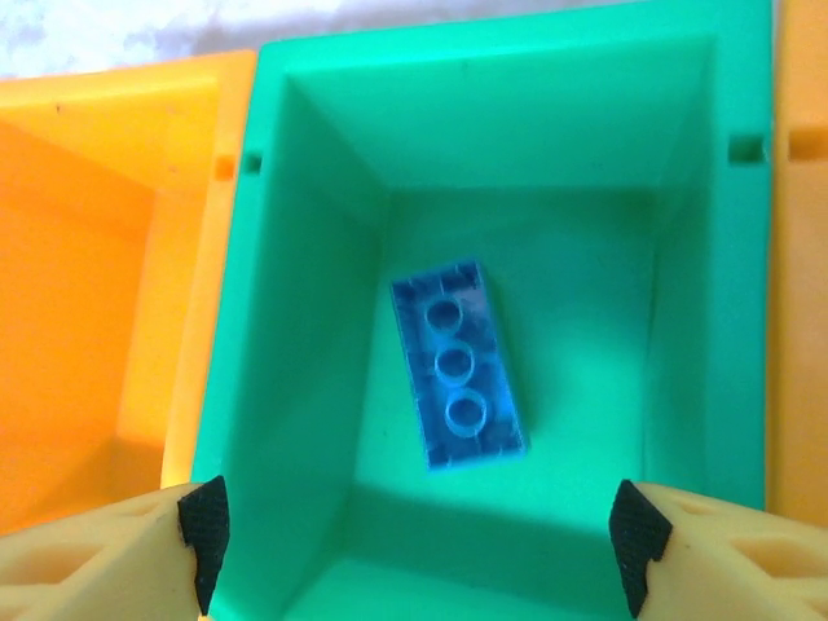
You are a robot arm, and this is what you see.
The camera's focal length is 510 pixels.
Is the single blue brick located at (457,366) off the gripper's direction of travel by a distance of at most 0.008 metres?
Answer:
No.
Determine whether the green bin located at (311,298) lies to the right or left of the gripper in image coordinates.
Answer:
Left.
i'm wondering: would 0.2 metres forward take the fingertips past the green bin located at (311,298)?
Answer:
Yes.
